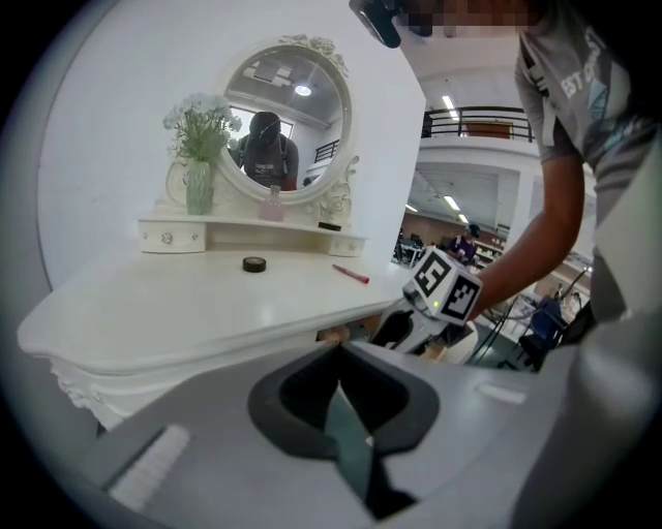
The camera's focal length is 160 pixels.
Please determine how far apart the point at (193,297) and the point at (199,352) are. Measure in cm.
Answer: Roughly 10.0 cm.
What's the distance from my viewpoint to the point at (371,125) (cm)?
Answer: Roughly 58.4 cm.
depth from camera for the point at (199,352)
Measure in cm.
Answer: Roughly 11.5 cm.
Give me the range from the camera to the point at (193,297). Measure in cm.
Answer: Roughly 17.8 cm.
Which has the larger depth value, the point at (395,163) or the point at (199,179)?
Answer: The point at (395,163).
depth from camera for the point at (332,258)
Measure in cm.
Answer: Roughly 53.6 cm.
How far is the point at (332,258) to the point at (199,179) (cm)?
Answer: Roughly 44.3 cm.
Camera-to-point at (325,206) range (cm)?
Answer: Roughly 59.7 cm.
